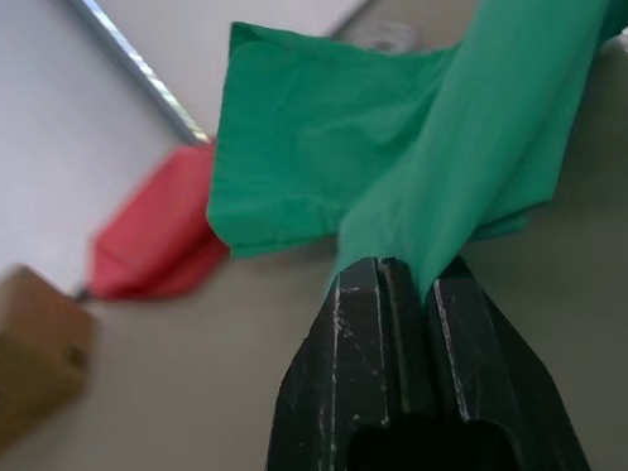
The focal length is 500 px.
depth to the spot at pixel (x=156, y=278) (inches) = 20.1
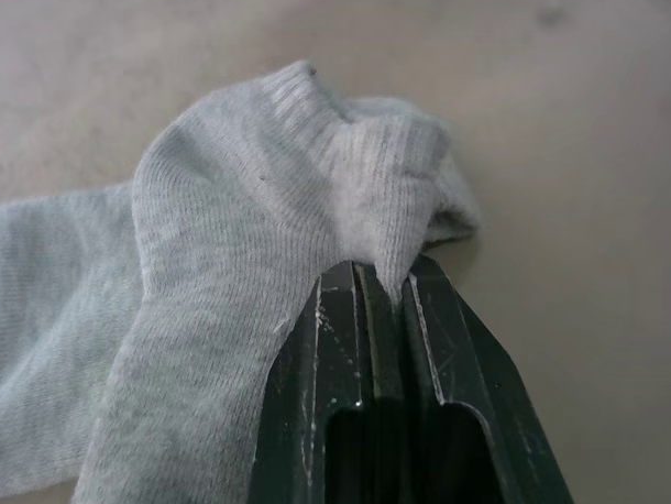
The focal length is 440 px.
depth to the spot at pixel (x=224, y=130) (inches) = 4.6
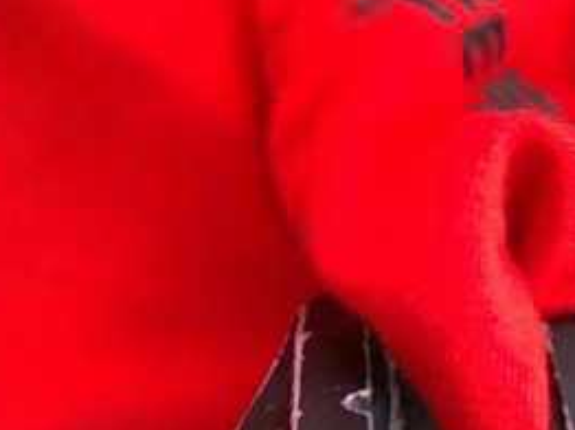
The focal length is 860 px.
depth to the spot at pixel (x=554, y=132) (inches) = 2.8
